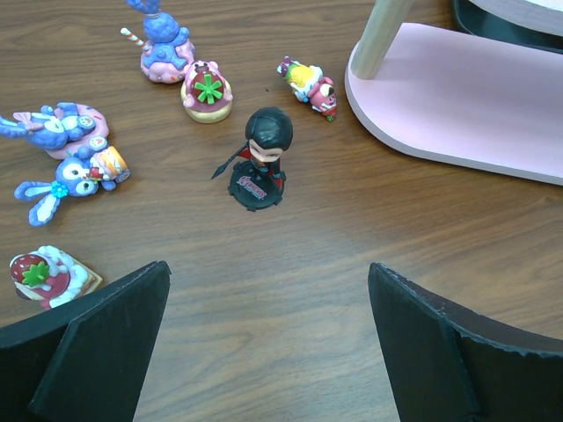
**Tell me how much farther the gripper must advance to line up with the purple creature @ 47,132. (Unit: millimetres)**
Around 168 millimetres forward.

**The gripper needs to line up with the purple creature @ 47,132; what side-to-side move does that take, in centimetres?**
19.7 centimetres to the left.

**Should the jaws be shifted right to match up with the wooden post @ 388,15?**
Yes.

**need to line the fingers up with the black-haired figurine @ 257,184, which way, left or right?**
Left, no doubt.

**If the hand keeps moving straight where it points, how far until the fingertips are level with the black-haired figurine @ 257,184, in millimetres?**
171 millimetres forward.

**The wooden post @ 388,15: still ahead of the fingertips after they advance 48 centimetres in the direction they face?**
No.

